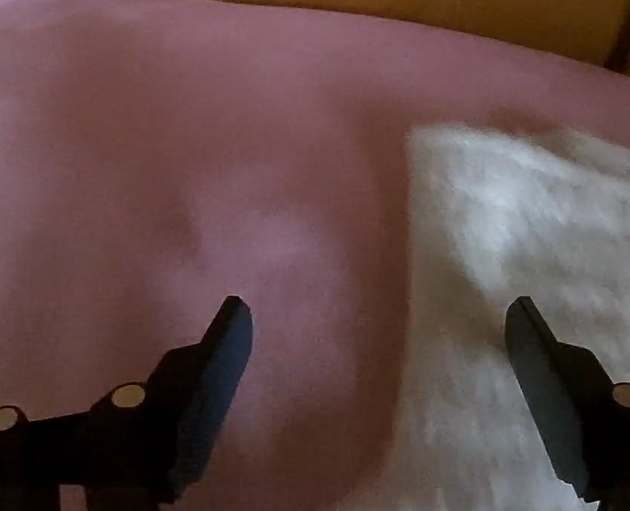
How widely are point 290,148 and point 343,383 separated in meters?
0.106

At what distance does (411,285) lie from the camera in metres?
0.156

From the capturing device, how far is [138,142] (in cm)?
20.5

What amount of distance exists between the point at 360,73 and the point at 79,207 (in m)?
0.157

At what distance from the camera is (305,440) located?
133mm

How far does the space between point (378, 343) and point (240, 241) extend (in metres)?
0.064

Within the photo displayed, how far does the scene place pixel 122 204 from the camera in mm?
184

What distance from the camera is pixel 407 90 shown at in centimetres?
22.1

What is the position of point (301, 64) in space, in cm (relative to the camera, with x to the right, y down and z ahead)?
(-0.9, -10.3, 23.5)

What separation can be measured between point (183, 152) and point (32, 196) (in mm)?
79

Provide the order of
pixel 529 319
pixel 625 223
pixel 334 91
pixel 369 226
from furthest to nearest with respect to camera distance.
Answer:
pixel 334 91 > pixel 369 226 > pixel 625 223 > pixel 529 319

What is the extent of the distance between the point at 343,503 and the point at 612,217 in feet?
0.425

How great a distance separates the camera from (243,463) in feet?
0.423

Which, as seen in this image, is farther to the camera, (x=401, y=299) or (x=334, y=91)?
(x=334, y=91)

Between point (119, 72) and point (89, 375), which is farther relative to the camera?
point (119, 72)

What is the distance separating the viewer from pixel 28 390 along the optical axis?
14.0 cm

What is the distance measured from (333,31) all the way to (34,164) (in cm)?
18.8

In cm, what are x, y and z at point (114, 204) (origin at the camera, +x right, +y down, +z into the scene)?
(-8.7, -1.9, 18.5)

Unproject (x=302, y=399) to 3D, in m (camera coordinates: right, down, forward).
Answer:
(-0.005, 0.045, 0.140)

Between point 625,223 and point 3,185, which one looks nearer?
point 625,223

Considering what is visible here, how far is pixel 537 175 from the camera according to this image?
0.148m

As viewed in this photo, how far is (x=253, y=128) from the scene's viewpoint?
20.7 centimetres

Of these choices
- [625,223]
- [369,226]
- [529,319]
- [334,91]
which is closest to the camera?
[529,319]
